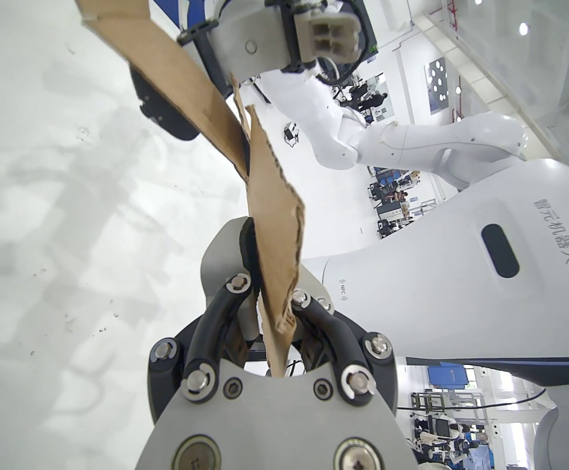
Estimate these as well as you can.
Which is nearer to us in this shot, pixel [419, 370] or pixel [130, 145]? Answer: pixel [130, 145]
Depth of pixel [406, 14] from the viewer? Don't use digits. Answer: five hundred twenty-eight centimetres
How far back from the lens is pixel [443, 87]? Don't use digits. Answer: five hundred forty-five centimetres
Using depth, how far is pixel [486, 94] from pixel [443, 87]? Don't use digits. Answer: one hundred ten centimetres
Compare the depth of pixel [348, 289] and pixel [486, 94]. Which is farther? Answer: pixel [486, 94]
